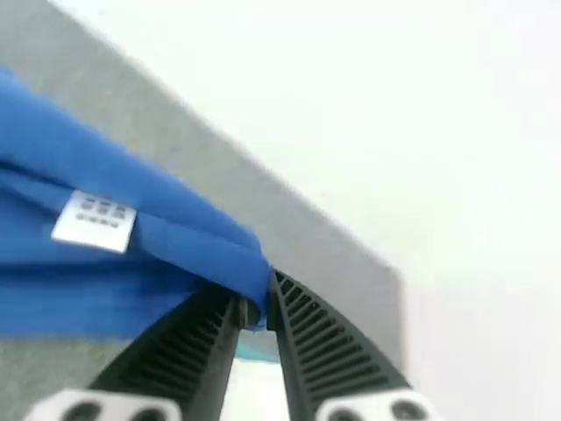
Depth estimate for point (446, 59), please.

roughly 0.475 m

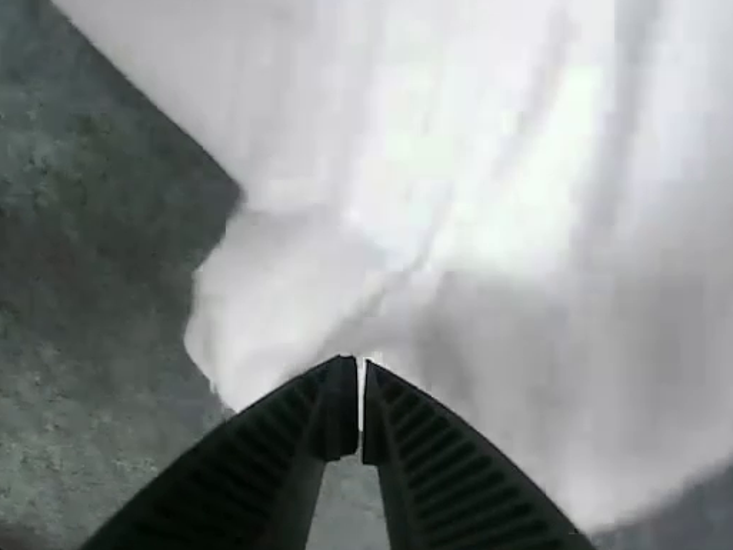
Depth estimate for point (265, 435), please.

roughly 0.106 m

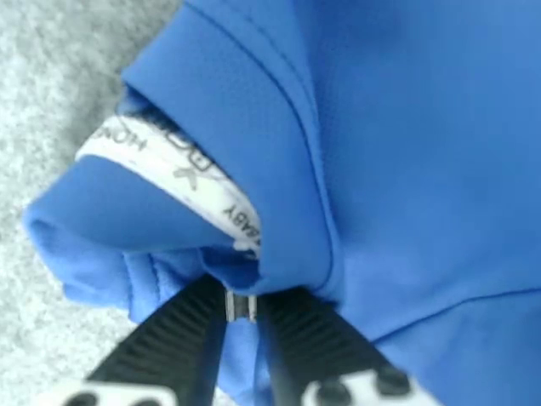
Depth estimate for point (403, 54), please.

roughly 0.092 m

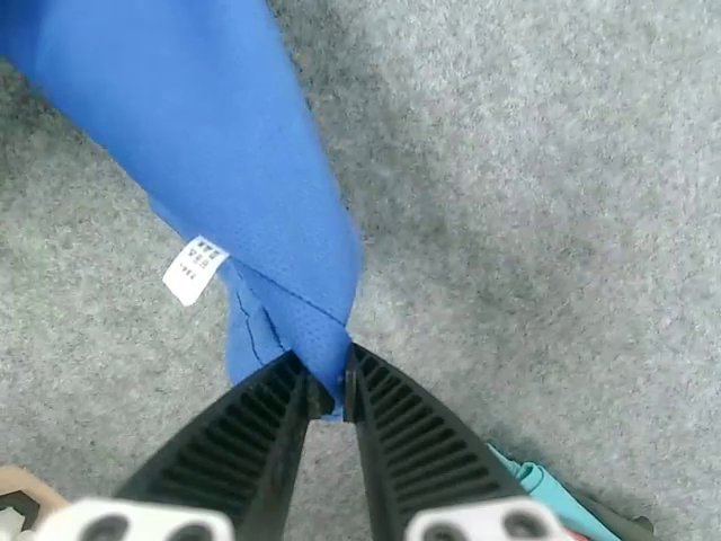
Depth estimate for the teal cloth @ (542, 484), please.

roughly 0.271 m

